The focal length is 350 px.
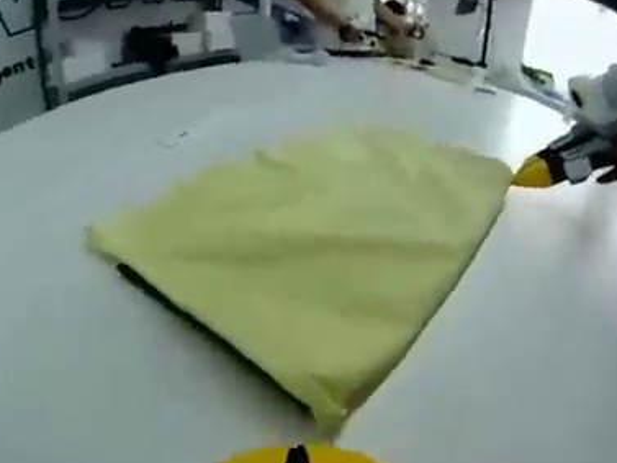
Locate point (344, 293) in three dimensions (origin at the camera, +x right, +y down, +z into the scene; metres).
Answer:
(0.021, 0.035, 0.197)

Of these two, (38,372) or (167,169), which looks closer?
(38,372)

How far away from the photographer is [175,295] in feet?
0.586

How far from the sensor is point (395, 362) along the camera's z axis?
6.32 inches

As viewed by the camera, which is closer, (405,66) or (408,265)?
(408,265)

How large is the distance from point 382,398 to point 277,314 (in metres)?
0.070

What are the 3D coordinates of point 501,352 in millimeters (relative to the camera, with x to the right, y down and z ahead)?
(112, 65, 169)

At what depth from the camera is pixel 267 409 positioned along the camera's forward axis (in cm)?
13.6

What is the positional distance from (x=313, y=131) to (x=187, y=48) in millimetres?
2120

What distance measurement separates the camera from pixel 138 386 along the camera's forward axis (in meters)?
0.137

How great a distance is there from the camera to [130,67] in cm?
167.0

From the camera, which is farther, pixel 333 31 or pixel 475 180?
pixel 333 31

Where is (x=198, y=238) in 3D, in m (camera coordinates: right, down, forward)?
(-0.074, 0.003, 0.227)

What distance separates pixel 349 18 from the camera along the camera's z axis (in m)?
1.335

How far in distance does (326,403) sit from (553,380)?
14.0 cm

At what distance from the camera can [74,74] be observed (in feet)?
4.647

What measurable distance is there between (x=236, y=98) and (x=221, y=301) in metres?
0.508

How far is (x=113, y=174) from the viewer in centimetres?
32.5

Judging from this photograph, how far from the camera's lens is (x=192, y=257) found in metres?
0.210

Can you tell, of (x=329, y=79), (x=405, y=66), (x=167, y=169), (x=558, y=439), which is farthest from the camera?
(x=405, y=66)

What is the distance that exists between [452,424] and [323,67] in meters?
1.123

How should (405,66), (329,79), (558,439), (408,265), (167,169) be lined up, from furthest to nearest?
(405,66), (329,79), (167,169), (408,265), (558,439)

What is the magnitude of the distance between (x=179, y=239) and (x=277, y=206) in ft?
0.257
